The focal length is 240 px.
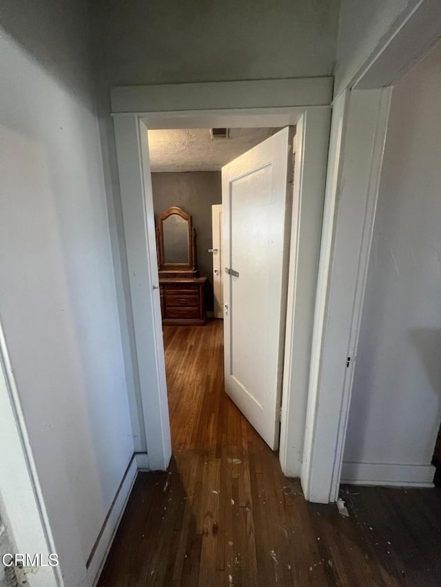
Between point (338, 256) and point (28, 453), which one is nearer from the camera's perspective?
point (28, 453)

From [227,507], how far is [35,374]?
123 cm

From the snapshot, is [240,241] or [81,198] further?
[240,241]

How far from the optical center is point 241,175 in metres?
1.57

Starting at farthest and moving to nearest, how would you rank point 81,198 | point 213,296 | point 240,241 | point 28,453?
1. point 213,296
2. point 240,241
3. point 81,198
4. point 28,453

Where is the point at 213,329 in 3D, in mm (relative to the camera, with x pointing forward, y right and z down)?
(3578, -107, 542)

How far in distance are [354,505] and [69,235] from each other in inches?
74.7

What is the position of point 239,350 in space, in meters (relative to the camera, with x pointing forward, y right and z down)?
(1.88, 0.15, 0.45)

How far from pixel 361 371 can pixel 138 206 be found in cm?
137

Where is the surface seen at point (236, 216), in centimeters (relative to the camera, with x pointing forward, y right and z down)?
(168, 11, -54)

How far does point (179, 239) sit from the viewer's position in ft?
12.1

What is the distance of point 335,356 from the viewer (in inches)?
42.6

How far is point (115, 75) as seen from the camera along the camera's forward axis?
103cm

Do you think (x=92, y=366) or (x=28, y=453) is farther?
(x=92, y=366)

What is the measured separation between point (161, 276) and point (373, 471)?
10.4 ft

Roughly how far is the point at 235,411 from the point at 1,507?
1.50 meters

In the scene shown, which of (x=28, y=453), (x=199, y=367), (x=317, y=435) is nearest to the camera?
(x=28, y=453)

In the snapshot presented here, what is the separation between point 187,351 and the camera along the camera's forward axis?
9.70ft

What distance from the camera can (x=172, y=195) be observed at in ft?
12.4

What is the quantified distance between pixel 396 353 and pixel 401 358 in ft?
0.13

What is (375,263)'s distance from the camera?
1114 millimetres

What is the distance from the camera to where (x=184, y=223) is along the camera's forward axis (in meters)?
3.67

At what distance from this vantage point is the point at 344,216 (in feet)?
3.10
